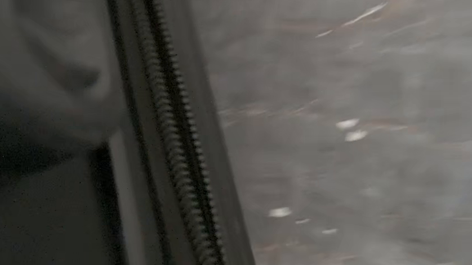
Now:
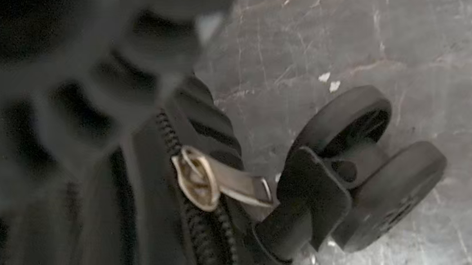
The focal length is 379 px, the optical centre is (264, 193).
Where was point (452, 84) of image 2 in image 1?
[471, 171]
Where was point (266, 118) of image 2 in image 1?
[277, 146]
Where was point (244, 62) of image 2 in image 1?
[265, 81]
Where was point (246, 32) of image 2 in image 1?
[274, 51]
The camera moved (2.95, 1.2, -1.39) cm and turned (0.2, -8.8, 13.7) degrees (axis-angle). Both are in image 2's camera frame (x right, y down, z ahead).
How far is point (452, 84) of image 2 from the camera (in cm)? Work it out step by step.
Match in image 1: (471, 171)
Lens distortion: small, but non-square pixels can throw off triangulation
Depth ≈ 17.0 cm
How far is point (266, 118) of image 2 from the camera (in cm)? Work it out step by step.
Match in image 1: (277, 146)
Lens distortion: small
With the camera's turn undone = (277, 146) rotated by (-0.2, 8.8, -13.7) degrees = (324, 138)
Parallax in x = 324 − 266 = 58 px
Pixels from centre = 324 − 264 = 60 px
Depth = (focal length × move right − pixels from centre × move ahead) / parallax = (379 × 2.95 − 60 × (-1.39)) / 58 = (1118.05 − (-83.4)) / 58 = 1201.45 / 58 = 20.7 cm
